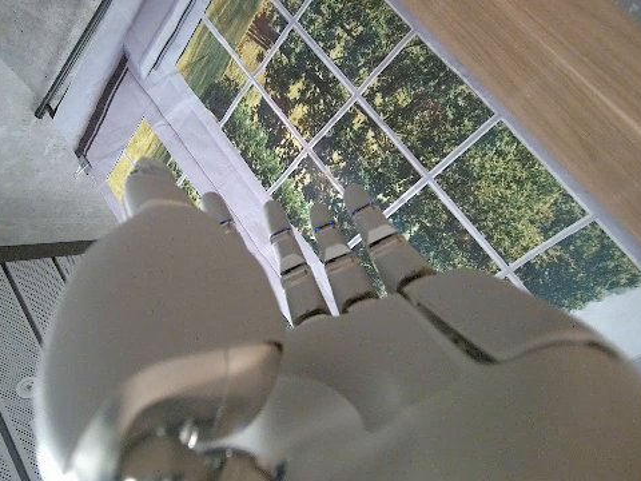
What distance is the spot at pixel (461, 225) from the camera at (centimeters)? Format: JSON
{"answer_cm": 55.9}
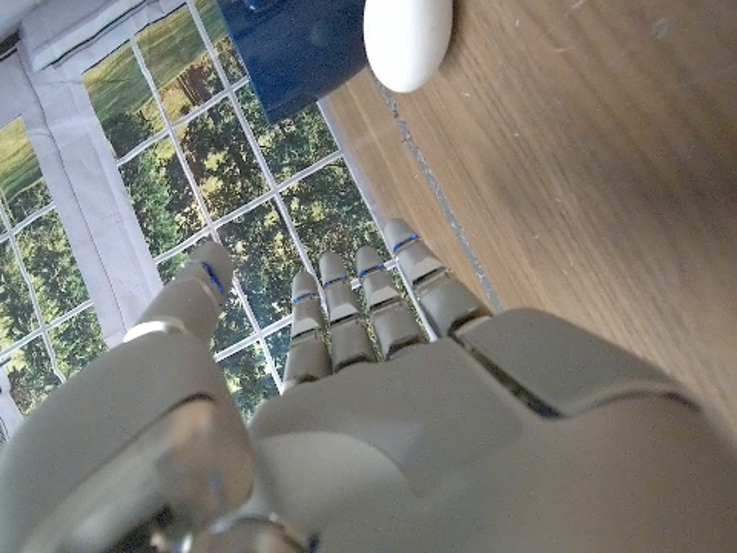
What distance is the spot at pixel (682, 209) from the camera at (centimeters)? Format: JSON
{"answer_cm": 12.9}
